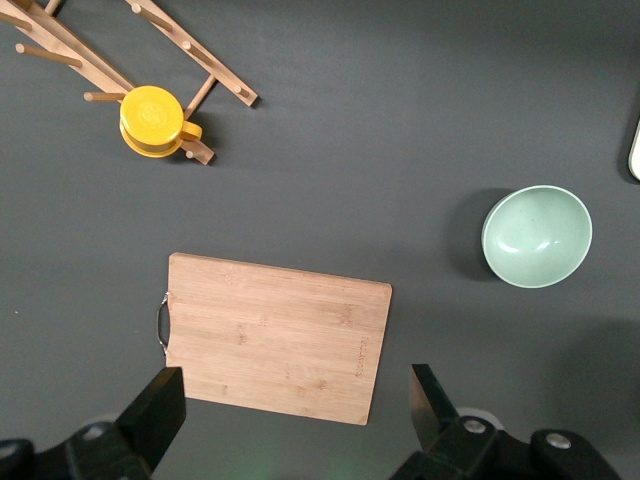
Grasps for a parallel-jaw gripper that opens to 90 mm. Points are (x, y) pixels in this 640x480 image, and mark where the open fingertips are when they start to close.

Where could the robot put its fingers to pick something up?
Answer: [[530, 227], [558, 180]]

